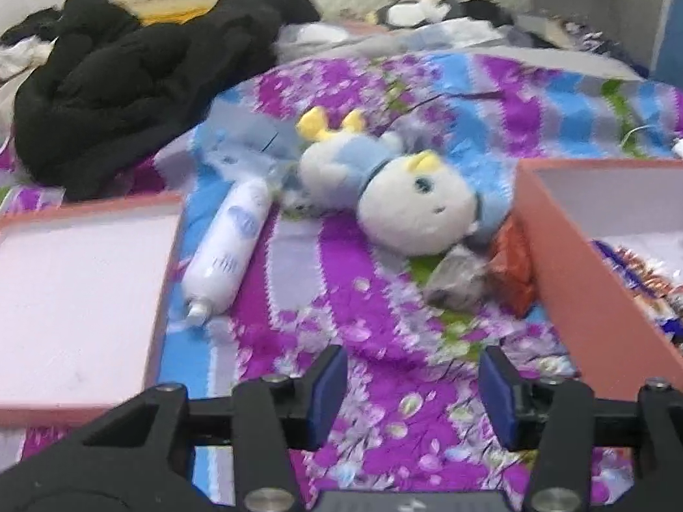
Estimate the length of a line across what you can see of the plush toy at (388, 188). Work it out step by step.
Real size ≈ 10.2 cm
Endpoints: (363, 229), (411, 154)
Size in the image = √((411 - 363)² + (229 - 154)²) = 89 px
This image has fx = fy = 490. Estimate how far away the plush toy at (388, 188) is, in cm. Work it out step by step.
Distance from the camera = focal length · real size / size in the image = 490 · 10.2 / 89 = 56.2 cm
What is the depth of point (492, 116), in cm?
83.3
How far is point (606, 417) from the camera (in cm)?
9.4
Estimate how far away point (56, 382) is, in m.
0.37
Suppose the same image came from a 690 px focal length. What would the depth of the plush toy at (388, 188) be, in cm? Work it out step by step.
Distance from the camera = focal length · real size / size in the image = 690 · 10.2 / 89 = 79.1 cm
